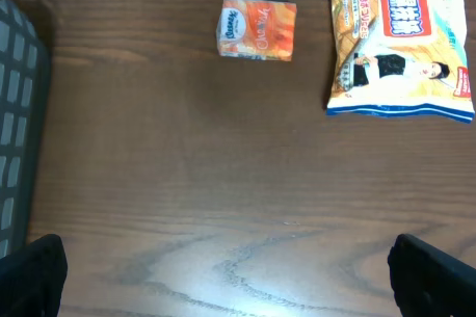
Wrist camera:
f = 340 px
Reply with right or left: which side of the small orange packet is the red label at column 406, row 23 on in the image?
right
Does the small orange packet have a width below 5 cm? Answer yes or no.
No
